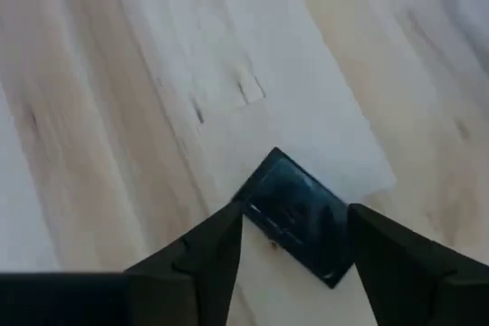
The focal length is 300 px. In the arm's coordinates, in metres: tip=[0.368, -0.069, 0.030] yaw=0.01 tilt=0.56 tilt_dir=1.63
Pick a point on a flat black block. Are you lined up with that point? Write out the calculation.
Flat black block: pixel (297, 225)
Where the gripper would land: (293, 216)
Gap right in the picture ≈ 0.002 m
Gap up in the picture ≈ -0.005 m
Picture right, in the arm's axes = (cos(yaw), sin(yaw)) = (cos(0.01), sin(0.01)) = (1.000, 0.010)
Picture up, in the arm's axes = (-sin(yaw), cos(yaw)) = (-0.010, 1.000)
Move = gap right × picture right + gap up × picture up = 0.002 × (1.000, 0.010) + (-0.005) × (-0.010, 1.000) = (0.002, -0.005) m
New position = tip + move = (0.368, -0.069) + (0.002, -0.005) = (0.370, -0.074) m
Length of the move = √(0.002² + (-0.005)²) = 0.005 m
Lined up (within 0.02 m)? 0.005 < 0.02, so yes
